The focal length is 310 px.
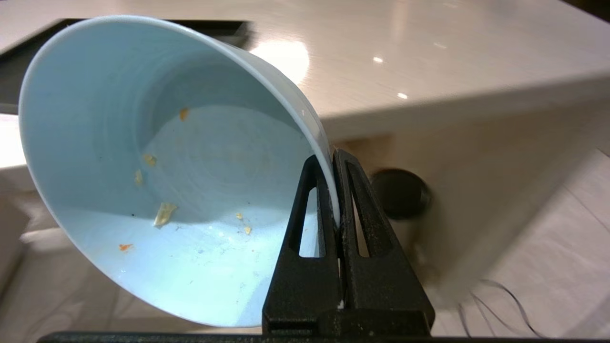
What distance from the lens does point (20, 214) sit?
3.766 feet

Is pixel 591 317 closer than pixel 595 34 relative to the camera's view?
No

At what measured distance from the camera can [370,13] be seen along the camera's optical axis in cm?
50.0

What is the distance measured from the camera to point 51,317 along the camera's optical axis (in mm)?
1039

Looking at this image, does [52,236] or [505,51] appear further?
[52,236]

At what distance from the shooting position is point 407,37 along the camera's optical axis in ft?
1.418

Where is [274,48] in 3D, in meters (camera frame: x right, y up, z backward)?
(-0.045, 0.179, -0.436)

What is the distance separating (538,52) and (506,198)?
1.078 ft

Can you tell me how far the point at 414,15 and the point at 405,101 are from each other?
23.9 centimetres

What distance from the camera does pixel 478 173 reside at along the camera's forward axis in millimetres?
689

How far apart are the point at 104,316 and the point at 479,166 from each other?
1231mm

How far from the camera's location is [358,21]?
19.01 inches

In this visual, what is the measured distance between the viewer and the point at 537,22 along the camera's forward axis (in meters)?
0.439

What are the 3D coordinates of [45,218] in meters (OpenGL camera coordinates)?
(-1.148, -0.196, -1.330)

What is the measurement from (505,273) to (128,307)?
128.5 centimetres

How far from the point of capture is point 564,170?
498 mm

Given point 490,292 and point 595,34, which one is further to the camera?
point 490,292
